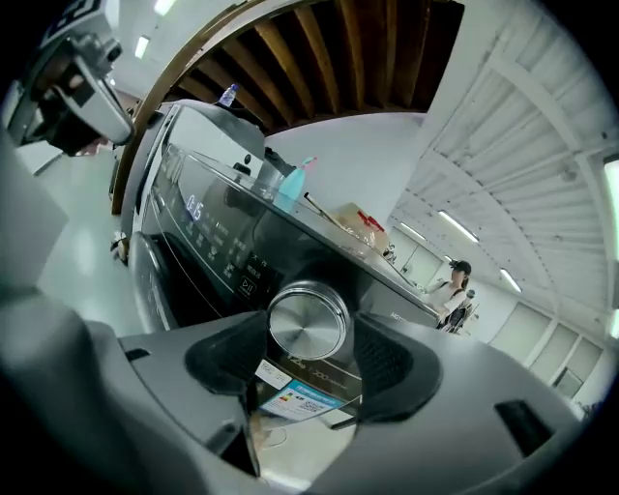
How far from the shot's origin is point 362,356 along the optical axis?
2.84 inches

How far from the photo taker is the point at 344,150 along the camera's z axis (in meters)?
1.458

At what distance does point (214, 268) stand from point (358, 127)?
1.925 meters

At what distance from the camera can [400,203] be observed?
450.7 centimetres

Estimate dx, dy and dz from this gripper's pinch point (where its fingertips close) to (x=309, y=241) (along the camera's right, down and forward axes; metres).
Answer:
(0.006, -0.055, 0.010)

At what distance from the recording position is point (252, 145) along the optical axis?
0.628 metres

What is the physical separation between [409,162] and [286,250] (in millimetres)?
2095

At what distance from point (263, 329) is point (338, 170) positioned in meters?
1.724

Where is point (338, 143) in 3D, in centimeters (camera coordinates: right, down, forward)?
(31.9, -113.1, 145.4)

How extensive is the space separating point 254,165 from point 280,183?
451 mm

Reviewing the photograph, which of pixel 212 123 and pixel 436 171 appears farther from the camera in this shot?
pixel 436 171

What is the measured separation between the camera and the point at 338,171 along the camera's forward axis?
152.9 cm

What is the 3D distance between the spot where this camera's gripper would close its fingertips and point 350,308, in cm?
4.3

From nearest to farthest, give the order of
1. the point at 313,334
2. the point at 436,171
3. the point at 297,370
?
the point at 313,334 < the point at 297,370 < the point at 436,171

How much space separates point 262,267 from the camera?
124 millimetres

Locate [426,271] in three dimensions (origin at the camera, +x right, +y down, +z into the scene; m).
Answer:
(5.733, 1.364, 6.062)

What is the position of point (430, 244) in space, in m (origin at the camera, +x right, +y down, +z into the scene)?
(5.429, 0.024, 5.483)

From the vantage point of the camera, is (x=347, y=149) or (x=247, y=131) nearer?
(x=247, y=131)

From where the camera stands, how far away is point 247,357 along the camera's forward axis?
68mm

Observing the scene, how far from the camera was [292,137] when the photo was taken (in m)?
1.553

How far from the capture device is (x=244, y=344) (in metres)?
0.066

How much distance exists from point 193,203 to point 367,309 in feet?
0.735

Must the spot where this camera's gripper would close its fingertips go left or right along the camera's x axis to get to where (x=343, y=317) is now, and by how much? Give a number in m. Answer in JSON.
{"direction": "right", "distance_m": 0.032}

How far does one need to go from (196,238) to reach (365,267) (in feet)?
0.597

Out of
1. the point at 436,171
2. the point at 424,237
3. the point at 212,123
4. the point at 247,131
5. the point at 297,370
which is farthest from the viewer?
the point at 424,237

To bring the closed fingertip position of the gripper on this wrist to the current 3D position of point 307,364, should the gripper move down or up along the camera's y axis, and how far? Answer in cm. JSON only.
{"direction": "down", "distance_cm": 6.5}

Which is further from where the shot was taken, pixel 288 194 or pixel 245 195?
pixel 288 194
